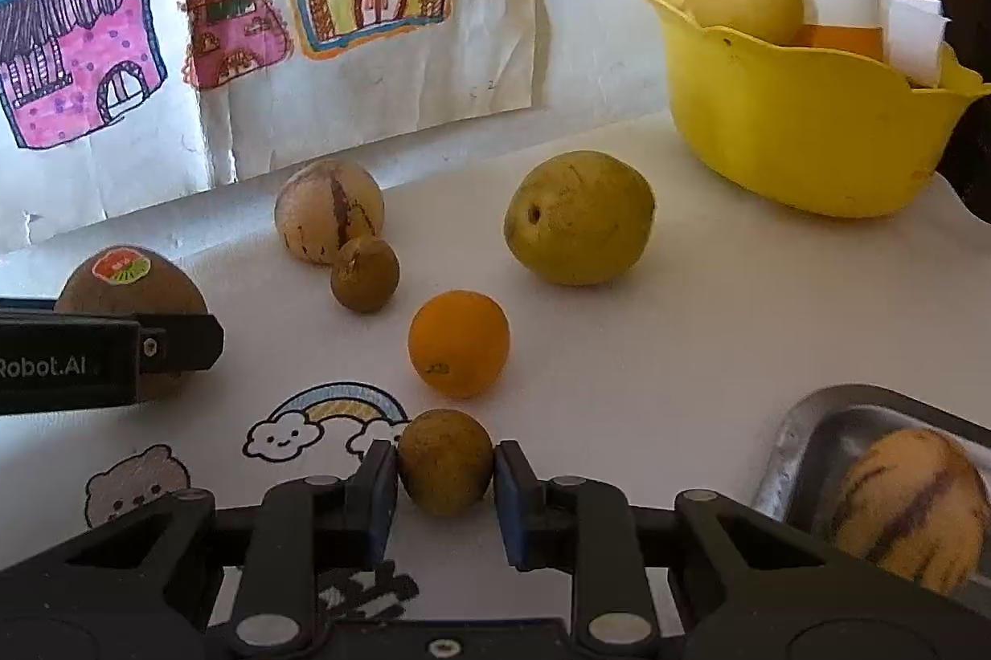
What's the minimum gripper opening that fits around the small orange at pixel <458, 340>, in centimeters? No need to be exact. roughly 3 centimeters
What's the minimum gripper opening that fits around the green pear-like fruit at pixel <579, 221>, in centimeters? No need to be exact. roughly 5 centimeters
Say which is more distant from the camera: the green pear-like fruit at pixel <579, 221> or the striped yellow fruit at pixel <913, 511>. the green pear-like fruit
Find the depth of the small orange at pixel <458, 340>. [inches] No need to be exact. roughly 7 inches
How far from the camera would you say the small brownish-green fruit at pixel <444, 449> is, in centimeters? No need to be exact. roughly 13 centimeters
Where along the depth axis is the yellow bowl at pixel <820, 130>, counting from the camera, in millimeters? roughly 224 millimeters
